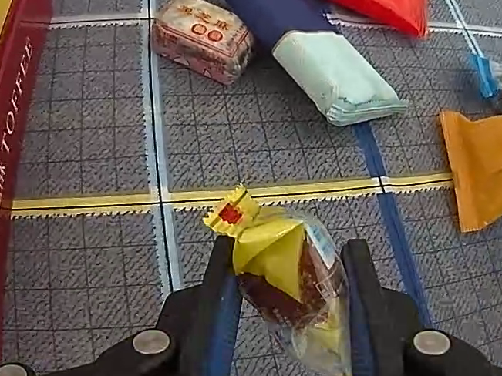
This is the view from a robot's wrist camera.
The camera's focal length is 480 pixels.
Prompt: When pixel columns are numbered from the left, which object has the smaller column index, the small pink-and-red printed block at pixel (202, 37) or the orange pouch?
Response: The small pink-and-red printed block

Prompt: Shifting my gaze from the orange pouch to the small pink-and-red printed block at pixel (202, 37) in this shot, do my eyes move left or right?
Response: Left

